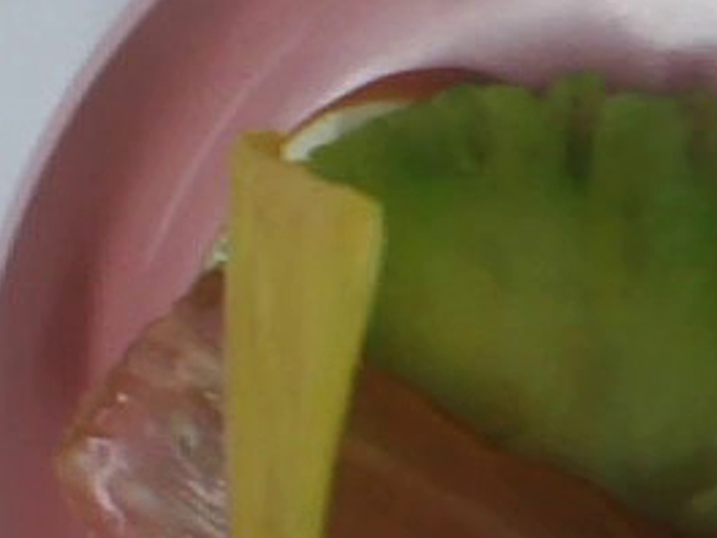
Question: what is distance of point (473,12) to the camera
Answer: It's roughly 19.4 cm from the lens.

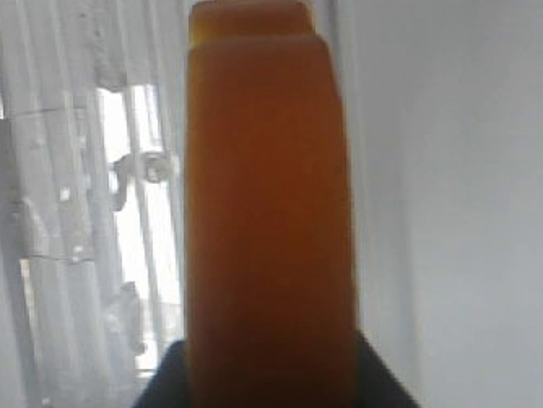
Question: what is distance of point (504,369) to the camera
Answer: It's roughly 27.7 cm from the lens.

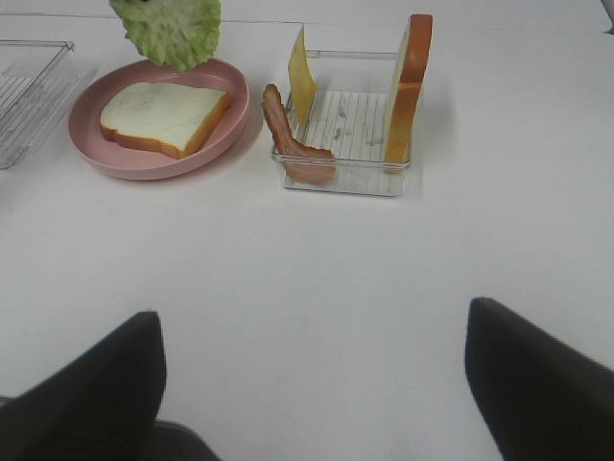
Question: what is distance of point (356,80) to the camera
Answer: It's roughly 58.6 cm from the lens.

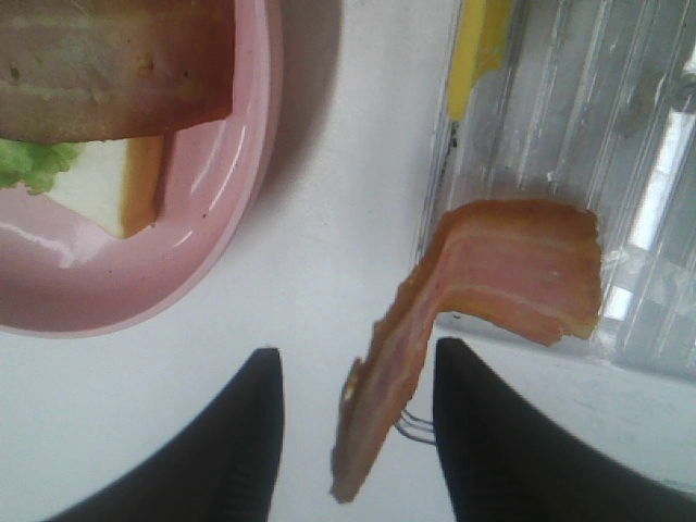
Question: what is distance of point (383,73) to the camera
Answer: It's roughly 17.4 cm from the lens.

